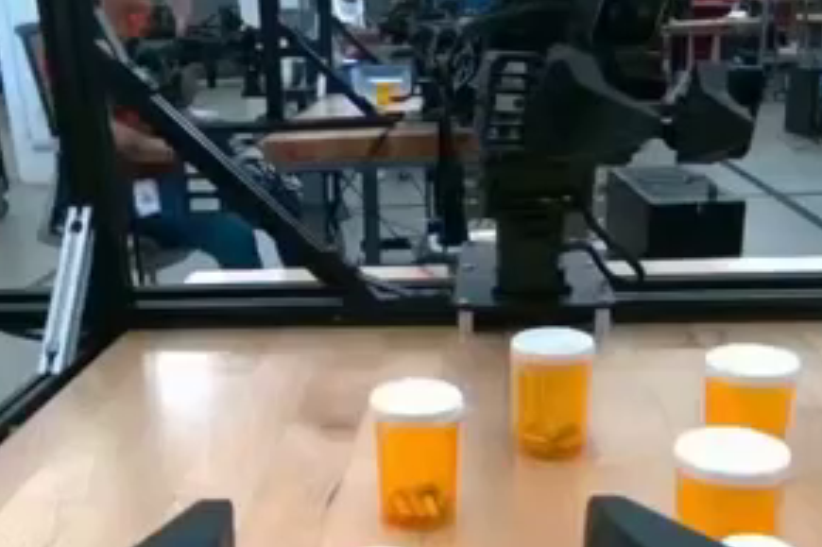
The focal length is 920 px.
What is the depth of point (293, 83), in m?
2.205
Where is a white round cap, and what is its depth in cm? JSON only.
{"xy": [735, 457], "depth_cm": 38.4}
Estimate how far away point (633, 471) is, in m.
0.520
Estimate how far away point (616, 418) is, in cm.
59.5
